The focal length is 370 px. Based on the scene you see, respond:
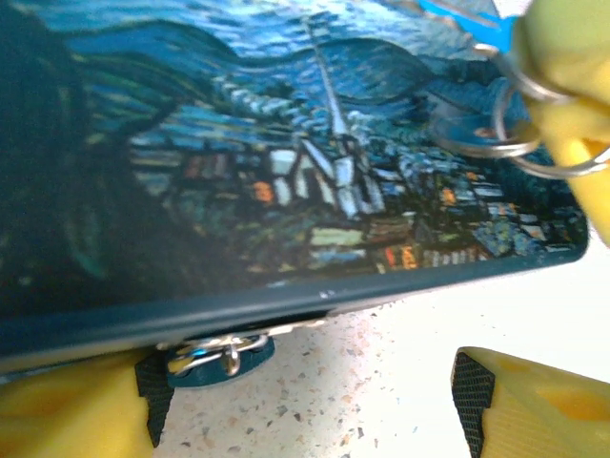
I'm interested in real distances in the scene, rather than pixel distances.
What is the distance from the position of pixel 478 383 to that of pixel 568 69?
0.210 feet

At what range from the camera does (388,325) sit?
5.64 inches

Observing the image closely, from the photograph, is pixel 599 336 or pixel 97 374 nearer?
pixel 97 374

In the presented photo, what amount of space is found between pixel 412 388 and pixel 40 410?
0.386 feet

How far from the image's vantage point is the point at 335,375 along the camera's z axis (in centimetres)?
12.5

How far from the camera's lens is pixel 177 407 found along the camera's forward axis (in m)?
0.099

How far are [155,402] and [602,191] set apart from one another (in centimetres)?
9.5

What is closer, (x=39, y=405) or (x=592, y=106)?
(x=592, y=106)

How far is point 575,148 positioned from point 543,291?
0.190 meters

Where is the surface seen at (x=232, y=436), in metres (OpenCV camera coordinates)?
(-0.020, 0.058, 0.103)

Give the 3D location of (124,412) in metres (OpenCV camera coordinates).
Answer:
(-0.035, 0.036, 0.072)

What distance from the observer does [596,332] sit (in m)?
0.217

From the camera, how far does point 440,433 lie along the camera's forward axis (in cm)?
13.7

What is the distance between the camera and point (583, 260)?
0.243m

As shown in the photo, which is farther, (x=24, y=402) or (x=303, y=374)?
(x=303, y=374)

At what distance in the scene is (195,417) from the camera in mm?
100

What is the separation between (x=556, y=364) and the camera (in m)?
0.187
